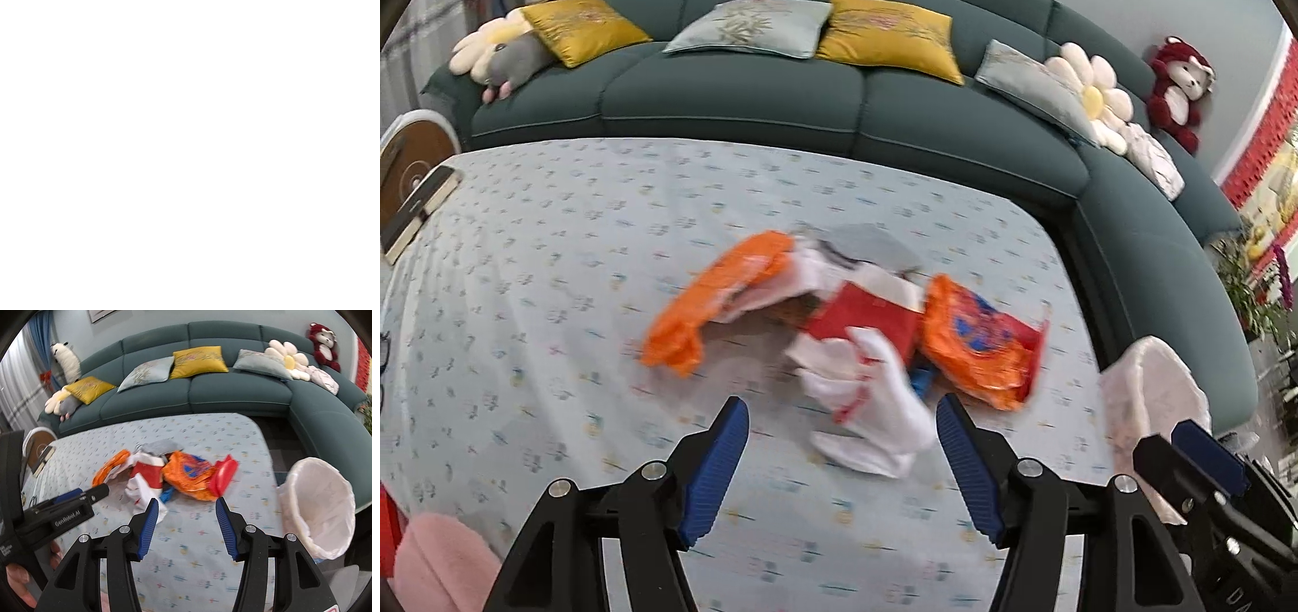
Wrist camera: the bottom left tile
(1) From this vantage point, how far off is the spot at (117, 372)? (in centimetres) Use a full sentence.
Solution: From the lens, the spot at (117, 372) is about 114.8 centimetres away.
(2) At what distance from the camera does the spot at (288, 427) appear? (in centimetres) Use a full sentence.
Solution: Seen from the camera, the spot at (288, 427) lies at a depth of 99.9 centimetres.
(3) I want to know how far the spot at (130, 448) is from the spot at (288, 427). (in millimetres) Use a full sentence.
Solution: The straight-line distance between the spot at (130, 448) and the spot at (288, 427) is 1237 millimetres.
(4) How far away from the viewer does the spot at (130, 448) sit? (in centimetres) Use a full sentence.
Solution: From the lens, the spot at (130, 448) is about 43.6 centimetres away.
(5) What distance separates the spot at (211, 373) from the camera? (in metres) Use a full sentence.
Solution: From the viewpoint of this photo, the spot at (211, 373) is 0.847 metres away.
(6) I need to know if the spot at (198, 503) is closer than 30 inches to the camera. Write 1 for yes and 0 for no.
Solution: 1
